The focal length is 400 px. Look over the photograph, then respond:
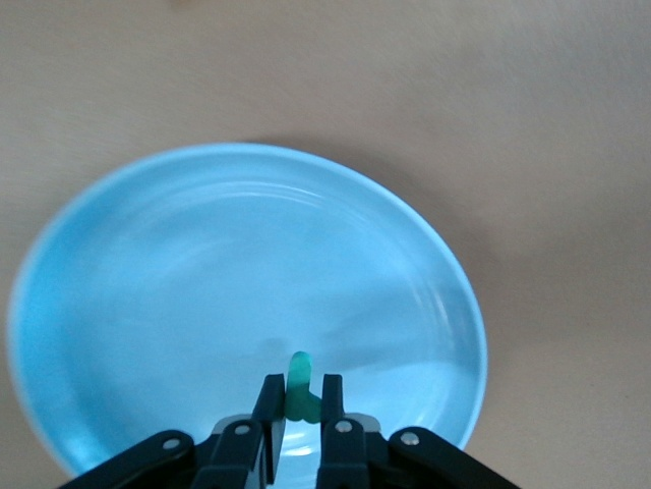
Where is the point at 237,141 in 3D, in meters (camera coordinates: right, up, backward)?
(-0.036, 0.043, -0.157)

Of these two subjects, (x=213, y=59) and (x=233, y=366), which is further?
(x=233, y=366)

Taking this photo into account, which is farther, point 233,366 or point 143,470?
point 233,366

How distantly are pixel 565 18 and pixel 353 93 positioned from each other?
0.082m

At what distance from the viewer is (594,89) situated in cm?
15.1

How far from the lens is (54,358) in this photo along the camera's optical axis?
0.545 ft

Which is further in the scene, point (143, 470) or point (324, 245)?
point (324, 245)

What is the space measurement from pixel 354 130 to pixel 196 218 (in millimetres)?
72

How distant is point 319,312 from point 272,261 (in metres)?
0.031

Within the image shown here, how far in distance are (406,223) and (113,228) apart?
114 mm

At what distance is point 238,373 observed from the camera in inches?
7.22

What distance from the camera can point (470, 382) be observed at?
171 mm

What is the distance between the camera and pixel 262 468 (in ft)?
0.392

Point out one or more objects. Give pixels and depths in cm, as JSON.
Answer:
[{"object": "bright blue plate", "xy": [153, 306], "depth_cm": 17.1}]

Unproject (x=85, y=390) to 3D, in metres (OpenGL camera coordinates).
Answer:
(-0.110, -0.064, -0.177)

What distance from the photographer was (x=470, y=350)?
0.167 metres

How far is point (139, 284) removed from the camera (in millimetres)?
167

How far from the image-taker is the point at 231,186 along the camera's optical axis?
0.152 m
